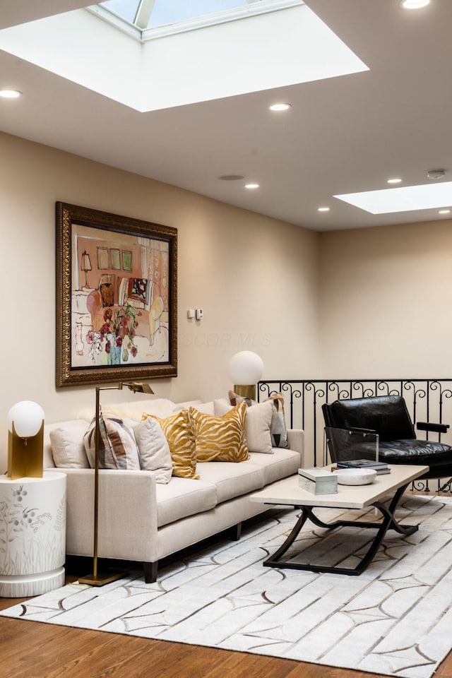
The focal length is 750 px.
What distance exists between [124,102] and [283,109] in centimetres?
92

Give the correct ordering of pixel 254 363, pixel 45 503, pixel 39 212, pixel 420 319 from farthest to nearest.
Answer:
pixel 420 319 → pixel 254 363 → pixel 39 212 → pixel 45 503

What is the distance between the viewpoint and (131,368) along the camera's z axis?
5.79 m

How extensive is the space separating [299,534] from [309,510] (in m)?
0.62

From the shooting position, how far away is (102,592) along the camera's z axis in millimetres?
4012

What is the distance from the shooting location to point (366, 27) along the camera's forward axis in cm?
331

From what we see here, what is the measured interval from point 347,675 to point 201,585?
1350 mm

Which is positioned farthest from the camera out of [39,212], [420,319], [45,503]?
[420,319]

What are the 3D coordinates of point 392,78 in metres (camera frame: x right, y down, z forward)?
(0.86, -1.35, 3.89)

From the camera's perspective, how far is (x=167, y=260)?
6.29 m

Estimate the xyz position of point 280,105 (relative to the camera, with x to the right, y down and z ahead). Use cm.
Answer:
(31, -134, 429)

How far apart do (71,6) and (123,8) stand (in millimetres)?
1324

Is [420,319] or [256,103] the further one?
[420,319]

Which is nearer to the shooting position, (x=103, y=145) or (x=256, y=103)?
(x=256, y=103)

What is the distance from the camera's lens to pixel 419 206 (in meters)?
7.79

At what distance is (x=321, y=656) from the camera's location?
311 centimetres

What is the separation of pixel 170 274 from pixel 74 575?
2.75 meters

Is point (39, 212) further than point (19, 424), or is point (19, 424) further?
point (39, 212)

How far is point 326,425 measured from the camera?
6.29 meters

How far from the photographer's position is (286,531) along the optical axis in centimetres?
538

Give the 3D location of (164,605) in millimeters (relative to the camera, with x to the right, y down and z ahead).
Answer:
(-308, 1345, 3773)

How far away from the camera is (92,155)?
5.34 m

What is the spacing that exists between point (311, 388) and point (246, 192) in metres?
3.04
